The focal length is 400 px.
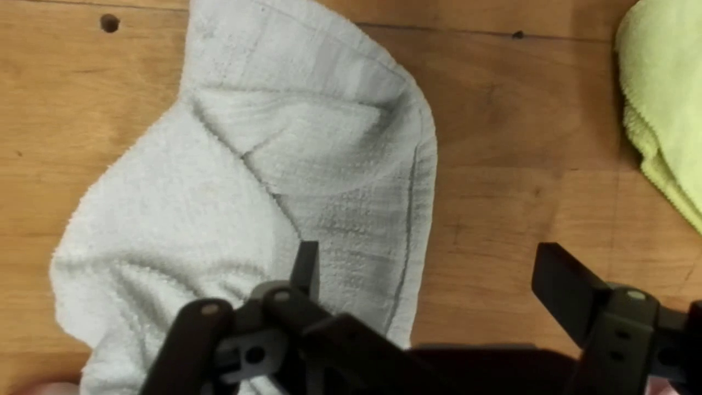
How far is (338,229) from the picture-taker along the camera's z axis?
0.754 ft

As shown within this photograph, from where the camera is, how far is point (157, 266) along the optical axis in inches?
8.54

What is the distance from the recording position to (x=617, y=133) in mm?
243

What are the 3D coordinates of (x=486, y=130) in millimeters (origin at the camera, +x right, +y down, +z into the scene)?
(79, -41, 236)

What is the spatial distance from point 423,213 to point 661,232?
15.5cm

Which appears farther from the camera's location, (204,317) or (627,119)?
(627,119)

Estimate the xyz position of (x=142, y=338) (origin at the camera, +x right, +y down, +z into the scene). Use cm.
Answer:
(-10.5, 6.9, 20.1)

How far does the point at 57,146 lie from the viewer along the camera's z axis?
21.7cm

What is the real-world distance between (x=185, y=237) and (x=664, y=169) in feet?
0.90

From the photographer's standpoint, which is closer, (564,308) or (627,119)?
(564,308)

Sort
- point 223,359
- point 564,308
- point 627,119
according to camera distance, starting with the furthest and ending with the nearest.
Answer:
point 627,119, point 564,308, point 223,359

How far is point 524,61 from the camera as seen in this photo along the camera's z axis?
0.23 meters

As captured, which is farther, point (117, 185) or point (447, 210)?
point (447, 210)

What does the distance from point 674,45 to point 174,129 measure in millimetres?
269

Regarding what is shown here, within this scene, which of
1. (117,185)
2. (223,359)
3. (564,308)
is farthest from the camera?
(117,185)

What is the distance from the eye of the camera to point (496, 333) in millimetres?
250

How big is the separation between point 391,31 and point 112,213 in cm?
18.0

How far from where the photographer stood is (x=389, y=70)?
0.22 meters

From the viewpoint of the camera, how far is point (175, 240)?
21.7cm

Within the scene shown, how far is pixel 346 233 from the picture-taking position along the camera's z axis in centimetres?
23.0

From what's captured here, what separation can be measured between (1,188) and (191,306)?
0.19 metres

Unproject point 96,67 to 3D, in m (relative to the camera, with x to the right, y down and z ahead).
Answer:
(-0.137, -0.071, 0.215)

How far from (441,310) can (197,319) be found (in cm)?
17.5
